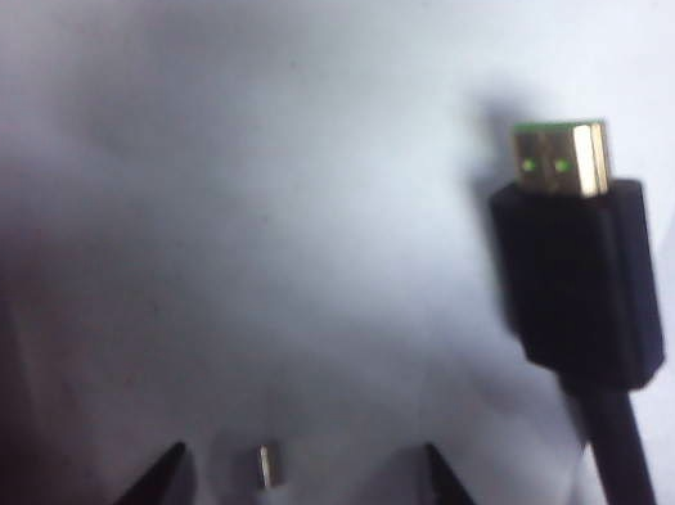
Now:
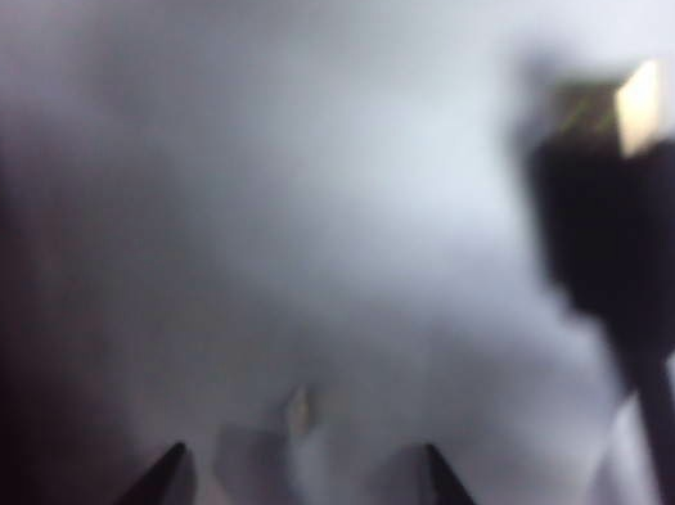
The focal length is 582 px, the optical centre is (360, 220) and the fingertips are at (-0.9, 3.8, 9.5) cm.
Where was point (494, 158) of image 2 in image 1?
[460, 200]
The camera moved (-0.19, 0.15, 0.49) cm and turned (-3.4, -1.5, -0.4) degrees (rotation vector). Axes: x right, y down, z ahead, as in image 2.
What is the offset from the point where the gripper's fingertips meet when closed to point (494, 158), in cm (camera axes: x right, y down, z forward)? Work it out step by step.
In image 1: (460, 200)
Lens distortion: small
With the camera's turn undone = (460, 200) rotated by (3.4, 1.5, 0.4) degrees = (476, 166)
Parallax in x = 476 - 494 = -18 px
Pixels from centre = 476 - 360 = 116 px
Depth = (focal length * move right - pixels from centre * move ahead) / parallax = (582 * (-0.19) - 116 * 0.49) / (-18) = (-110.58 - 56.84) / (-18) = -167.42 / (-18) = 9.3 cm
Right of the camera = (x - centre x) * depth / focal length = (494 - 360) * 9.3 / 582 = 2.1 cm
Down from the camera = (y - centre y) * depth / focal length = (158 - 220) * 9.3 / 582 = -1.0 cm
Offset = (right, down, depth) - fingertips = (2.1, -1.0, 9.3) - (-0.9, 3.8, 9.5) = (3.0, -4.8, -0.2) cm
Is that point where the fingertips would close? no
